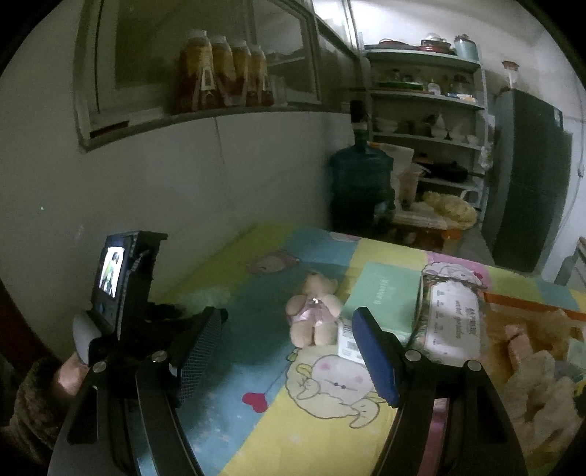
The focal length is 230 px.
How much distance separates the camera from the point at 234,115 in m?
0.407

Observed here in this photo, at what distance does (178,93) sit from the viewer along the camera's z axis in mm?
312

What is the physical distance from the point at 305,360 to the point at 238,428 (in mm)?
101

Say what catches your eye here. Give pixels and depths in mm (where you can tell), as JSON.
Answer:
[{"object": "water jug", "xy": [358, 182]}, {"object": "printed soft pack", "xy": [454, 322], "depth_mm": 156}]

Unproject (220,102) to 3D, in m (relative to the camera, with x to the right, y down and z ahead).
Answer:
(-0.132, -0.289, 0.359)

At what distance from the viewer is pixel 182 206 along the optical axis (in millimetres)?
350

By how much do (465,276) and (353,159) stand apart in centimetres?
68.9

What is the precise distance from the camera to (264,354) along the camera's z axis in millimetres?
229

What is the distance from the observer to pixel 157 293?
0.327 m

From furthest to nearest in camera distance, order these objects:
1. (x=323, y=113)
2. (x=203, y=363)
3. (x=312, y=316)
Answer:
1. (x=323, y=113)
2. (x=312, y=316)
3. (x=203, y=363)

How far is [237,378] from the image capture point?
205 mm

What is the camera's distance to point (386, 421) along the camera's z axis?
0.470 feet

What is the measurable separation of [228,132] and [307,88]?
0.721 meters

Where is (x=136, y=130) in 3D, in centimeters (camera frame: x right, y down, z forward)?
(-22.1, -17.5, 24.0)

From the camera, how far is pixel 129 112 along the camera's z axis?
0.863 ft

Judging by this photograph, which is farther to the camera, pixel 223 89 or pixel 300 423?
pixel 223 89

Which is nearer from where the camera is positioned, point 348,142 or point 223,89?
point 223,89

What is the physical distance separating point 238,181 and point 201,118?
0.534 ft
